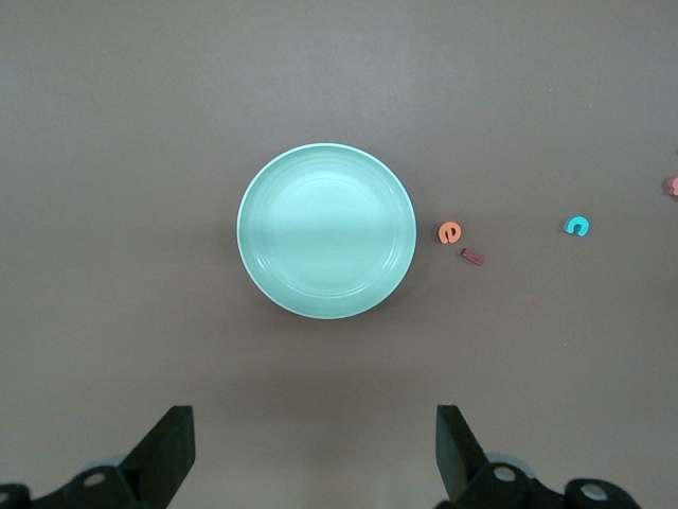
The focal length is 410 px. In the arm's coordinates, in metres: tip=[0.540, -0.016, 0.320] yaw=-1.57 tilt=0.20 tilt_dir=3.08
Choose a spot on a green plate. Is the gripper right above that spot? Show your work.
Green plate: at (328, 227)
Going straight down, the gripper lands at: (336, 232)
Error right in the picture ≈ -0.009 m
Error up in the picture ≈ 0.006 m
Picture right, in the arm's axes = (cos(yaw), sin(yaw)) = (cos(-1.57), sin(-1.57)) = (0.001, -1.000)
Picture up, in the arm's axes = (-sin(yaw), cos(yaw)) = (1.000, 0.001)
Move = error right × picture right + error up × picture up = -0.009 × (0.001, -1.000) + 0.006 × (1.000, 0.001) = (0.006, 0.009) m
Target = tip + move = (0.540, -0.016) + (0.006, 0.009) = (0.546, -0.007) m
Length of the move = √(0.006² + 0.009²) = 0.011 m
Lined up (within 0.02 m)? 0.011 < 0.02, so yes
